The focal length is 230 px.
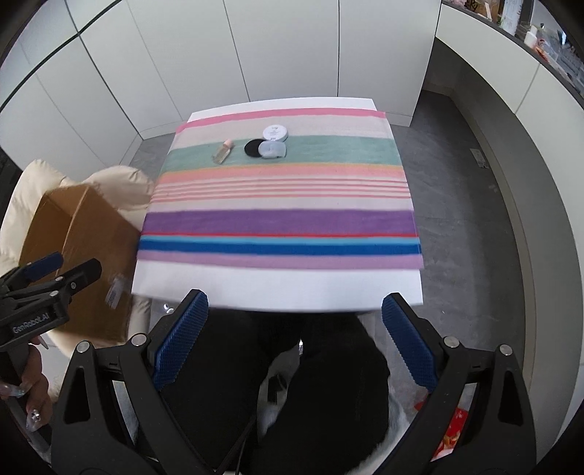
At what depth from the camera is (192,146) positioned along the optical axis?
50.6 cm

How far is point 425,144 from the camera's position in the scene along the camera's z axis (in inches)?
40.45

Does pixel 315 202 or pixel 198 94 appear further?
pixel 198 94

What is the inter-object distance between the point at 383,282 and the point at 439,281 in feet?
1.986

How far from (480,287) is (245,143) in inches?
41.01

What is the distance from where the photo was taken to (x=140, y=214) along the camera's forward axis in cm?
49.4

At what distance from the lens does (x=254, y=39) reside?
71.8 centimetres

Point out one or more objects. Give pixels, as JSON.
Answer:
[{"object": "box", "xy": [91, 249]}]

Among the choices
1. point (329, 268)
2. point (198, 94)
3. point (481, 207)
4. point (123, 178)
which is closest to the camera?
point (329, 268)

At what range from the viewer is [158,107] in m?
1.051

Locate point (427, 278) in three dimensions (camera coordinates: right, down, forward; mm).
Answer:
(524, 183, 752)

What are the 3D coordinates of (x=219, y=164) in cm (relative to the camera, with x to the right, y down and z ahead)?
(-16.4, -14.8, 46.7)

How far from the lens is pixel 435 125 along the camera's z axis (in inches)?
43.07

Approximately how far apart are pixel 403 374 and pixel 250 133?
2.988 ft

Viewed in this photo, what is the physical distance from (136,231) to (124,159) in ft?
3.902

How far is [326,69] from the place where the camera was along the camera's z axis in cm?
85.5

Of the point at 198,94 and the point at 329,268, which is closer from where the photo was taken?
the point at 329,268

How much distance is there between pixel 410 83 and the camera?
828 millimetres
